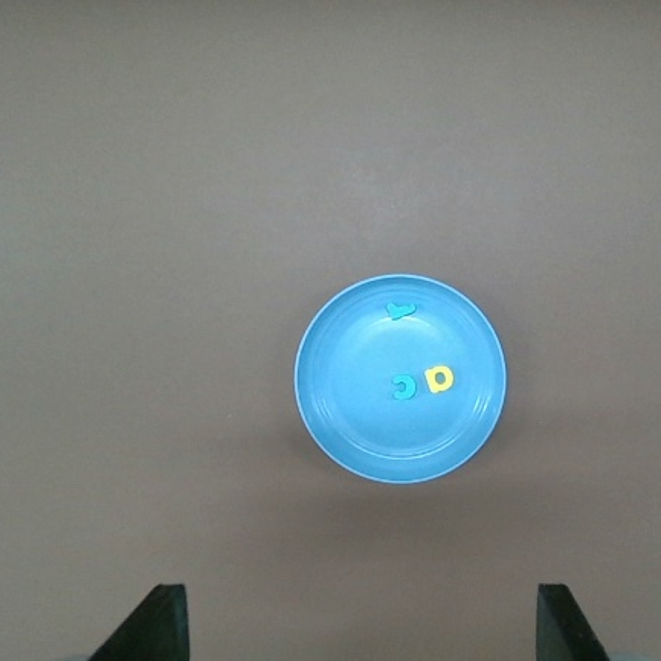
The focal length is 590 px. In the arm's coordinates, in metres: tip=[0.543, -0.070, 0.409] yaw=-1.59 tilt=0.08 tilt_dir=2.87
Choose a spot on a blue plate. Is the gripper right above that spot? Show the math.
Blue plate: pixel (402, 362)
Where the gripper would land: (399, 368)
Error right in the picture: about 0.003 m
Error up in the picture: about 0.006 m
Picture right, in the arm's axes = (cos(yaw), sin(yaw)) = (cos(-1.59), sin(-1.59)) = (-0.019, -1.000)
Picture up, in the arm's axes = (-sin(yaw), cos(yaw)) = (1.000, -0.019)
Move = error right * picture right + error up * picture up = 0.003 * (-0.019, -1.000) + 0.006 * (1.000, -0.019) = (0.006, -0.003) m
New position = tip + move = (0.543, -0.070) + (0.006, -0.003) = (0.549, -0.073) m
Length of the move = sqrt(0.006^2 + (-0.003)^2) = 0.007 m
Lined up (within 0.02 m)? 0.007 < 0.02, so yes
